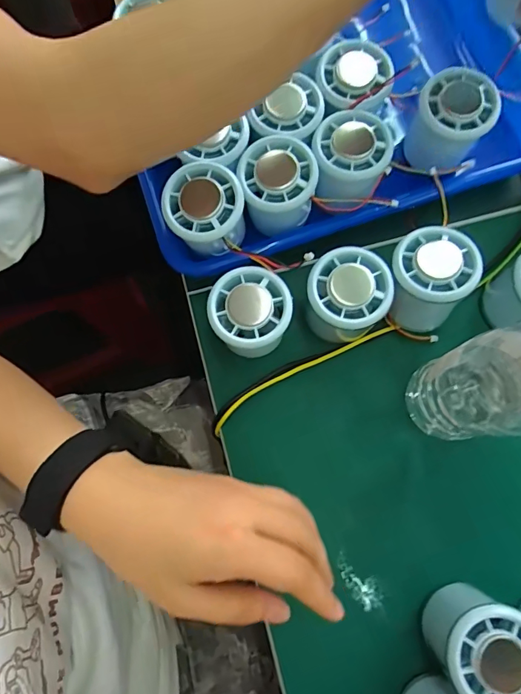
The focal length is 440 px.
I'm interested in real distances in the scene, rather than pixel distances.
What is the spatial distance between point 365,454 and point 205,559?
6.16 inches

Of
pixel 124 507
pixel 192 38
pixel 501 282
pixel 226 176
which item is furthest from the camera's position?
pixel 501 282

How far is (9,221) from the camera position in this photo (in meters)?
0.499

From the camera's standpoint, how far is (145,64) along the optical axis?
8.32 inches

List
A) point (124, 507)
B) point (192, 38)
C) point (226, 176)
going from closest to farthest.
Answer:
point (192, 38)
point (124, 507)
point (226, 176)

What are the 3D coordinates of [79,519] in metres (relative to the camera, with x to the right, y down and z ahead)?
(-0.098, 0.094, 0.239)

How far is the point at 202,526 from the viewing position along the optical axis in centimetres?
22.5

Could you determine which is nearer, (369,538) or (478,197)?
(369,538)

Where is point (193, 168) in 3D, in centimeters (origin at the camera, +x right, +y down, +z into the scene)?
(-4.7, -12.5, 31.1)

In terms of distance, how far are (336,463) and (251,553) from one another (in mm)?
123

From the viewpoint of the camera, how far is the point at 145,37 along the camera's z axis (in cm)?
20.7

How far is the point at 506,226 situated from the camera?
1.217 feet

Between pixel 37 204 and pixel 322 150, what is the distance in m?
0.362

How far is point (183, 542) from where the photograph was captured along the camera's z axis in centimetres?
22.3

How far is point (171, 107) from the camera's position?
22.7 centimetres

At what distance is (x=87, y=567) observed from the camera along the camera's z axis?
36.9 centimetres

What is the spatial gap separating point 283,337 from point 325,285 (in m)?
0.059

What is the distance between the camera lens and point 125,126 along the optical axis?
0.753ft

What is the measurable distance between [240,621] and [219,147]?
0.302 meters

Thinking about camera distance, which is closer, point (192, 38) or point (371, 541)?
point (192, 38)

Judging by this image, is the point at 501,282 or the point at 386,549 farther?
the point at 501,282

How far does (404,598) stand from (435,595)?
22 millimetres

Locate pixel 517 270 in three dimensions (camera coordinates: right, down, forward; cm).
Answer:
(17.5, -5.2, 30.3)
